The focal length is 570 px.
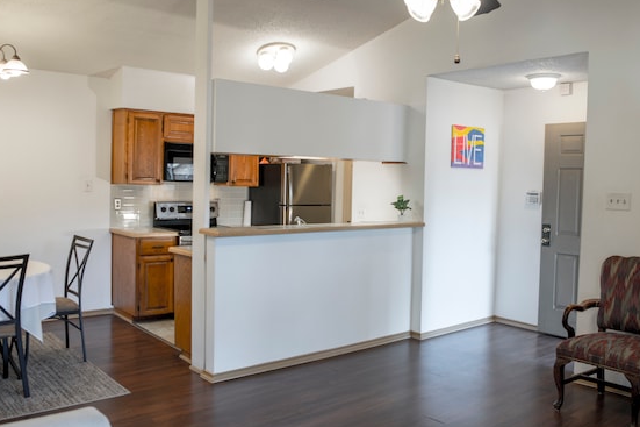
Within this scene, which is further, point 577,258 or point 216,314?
point 577,258

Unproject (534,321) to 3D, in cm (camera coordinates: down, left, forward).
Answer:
(106, -210, 561)

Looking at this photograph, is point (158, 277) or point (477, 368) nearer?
point (477, 368)

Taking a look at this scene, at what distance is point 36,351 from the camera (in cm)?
459

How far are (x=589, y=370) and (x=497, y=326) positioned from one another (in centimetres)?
164

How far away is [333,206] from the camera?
22.2 feet

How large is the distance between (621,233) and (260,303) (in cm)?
259

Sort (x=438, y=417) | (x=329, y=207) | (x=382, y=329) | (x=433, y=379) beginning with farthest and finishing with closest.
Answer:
(x=329, y=207) → (x=382, y=329) → (x=433, y=379) → (x=438, y=417)

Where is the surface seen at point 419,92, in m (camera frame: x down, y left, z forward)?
(-1.10, -0.91, 5.20)

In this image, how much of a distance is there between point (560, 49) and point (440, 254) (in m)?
2.06

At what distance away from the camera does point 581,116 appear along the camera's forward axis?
207 inches

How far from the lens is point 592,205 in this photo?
4.10 m

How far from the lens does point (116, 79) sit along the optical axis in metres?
5.75

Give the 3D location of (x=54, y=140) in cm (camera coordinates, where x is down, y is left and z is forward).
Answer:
(-73, 264, 565)

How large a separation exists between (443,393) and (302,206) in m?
3.12

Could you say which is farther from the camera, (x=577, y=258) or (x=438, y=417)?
(x=577, y=258)

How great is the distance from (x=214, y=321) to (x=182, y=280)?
67 centimetres

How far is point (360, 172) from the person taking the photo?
5819 mm

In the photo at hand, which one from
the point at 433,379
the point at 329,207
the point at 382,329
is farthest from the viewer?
the point at 329,207

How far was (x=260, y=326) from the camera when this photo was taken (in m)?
4.22

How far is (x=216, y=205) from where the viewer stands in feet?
22.0

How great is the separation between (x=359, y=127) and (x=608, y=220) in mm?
2074

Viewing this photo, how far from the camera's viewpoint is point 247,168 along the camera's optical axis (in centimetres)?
668
